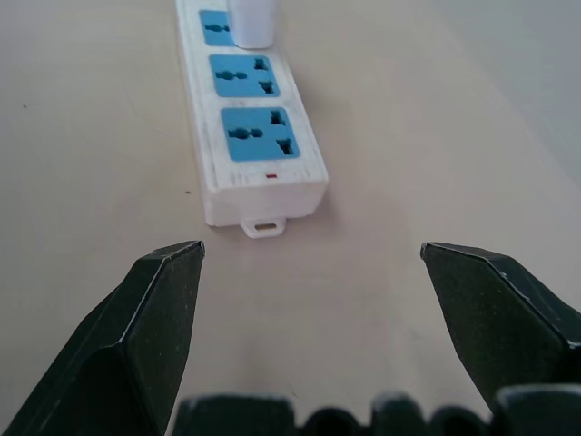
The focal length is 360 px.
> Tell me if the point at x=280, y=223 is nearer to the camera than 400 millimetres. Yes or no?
Yes.
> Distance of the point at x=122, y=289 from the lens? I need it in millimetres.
Roughly 67 millimetres.
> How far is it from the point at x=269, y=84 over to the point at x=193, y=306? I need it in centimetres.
I'd say 13.8 centimetres.
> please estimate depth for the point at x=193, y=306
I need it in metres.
Approximately 0.094 metres.
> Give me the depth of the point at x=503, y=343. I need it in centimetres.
Somewhere near 6.9 centimetres.
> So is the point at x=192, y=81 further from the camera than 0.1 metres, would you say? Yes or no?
Yes.
